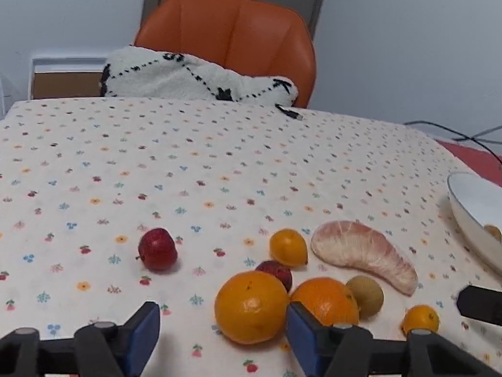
Would someone who claims the red apple lies right of the image centre be mistaken?
yes
Which sits closer to the frame's right border: the red apple or the peeled pomelo segment?
the peeled pomelo segment
Which way should I slide the crop box to centre the peeled pomelo segment, right or left?
right
